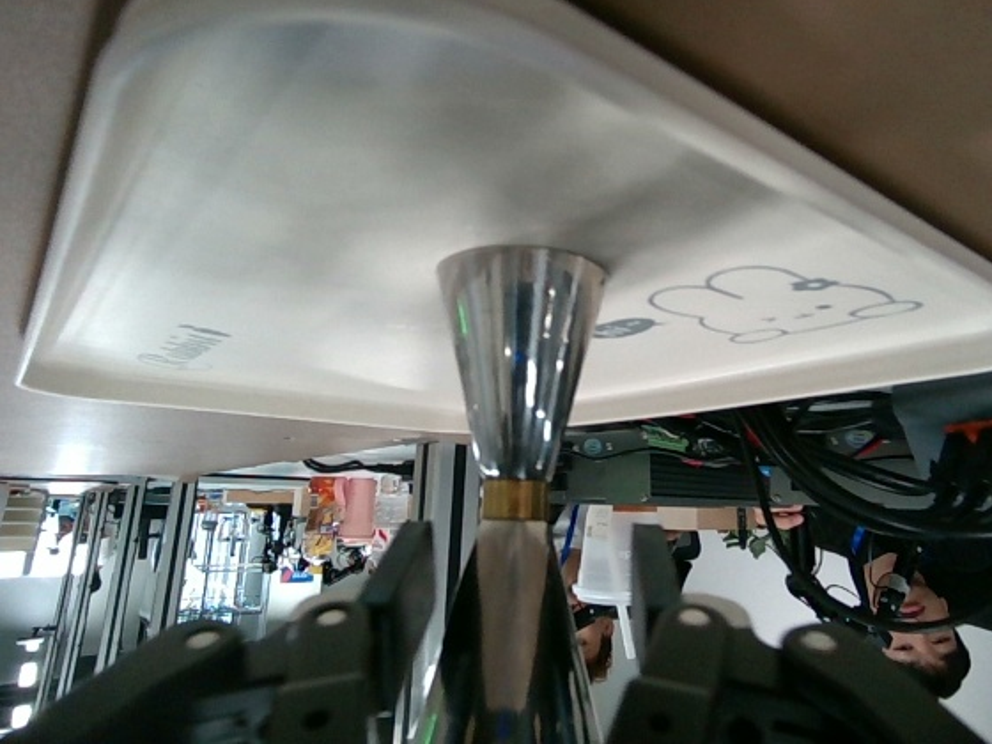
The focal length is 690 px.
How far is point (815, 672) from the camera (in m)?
0.101
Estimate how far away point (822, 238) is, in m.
0.139
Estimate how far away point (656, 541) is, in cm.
14.9
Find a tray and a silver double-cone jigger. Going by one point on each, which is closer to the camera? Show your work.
Tray: pixel (319, 213), depth ≈ 12.9 cm
Silver double-cone jigger: pixel (521, 355), depth ≈ 15.0 cm
Depths: 12.9 < 15.0
Answer: tray
